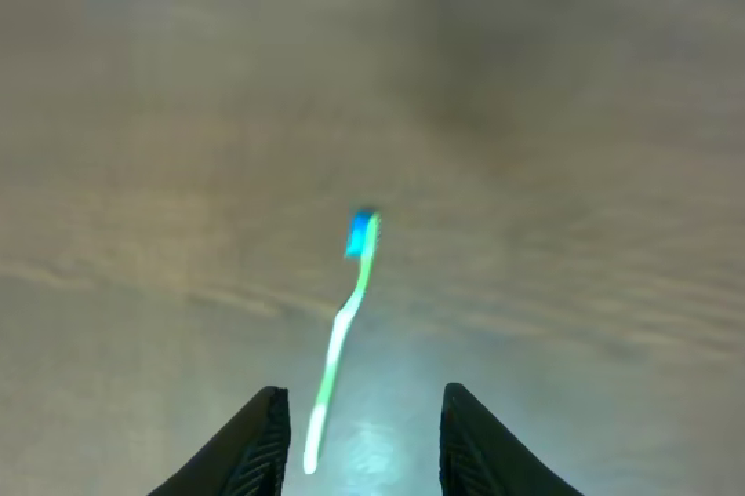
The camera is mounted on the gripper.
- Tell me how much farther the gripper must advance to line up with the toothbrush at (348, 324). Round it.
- 19 centimetres.
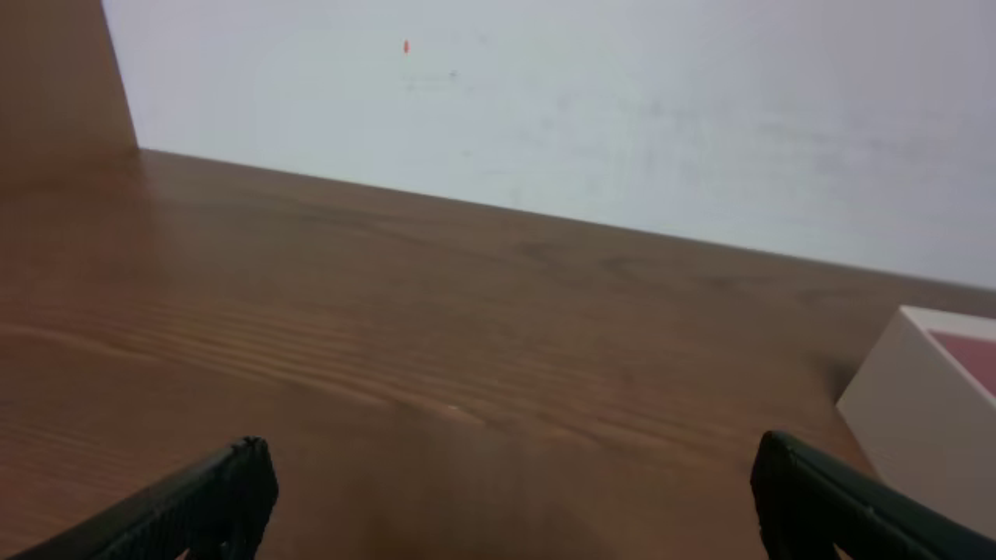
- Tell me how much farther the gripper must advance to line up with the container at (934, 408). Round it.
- 15 centimetres.
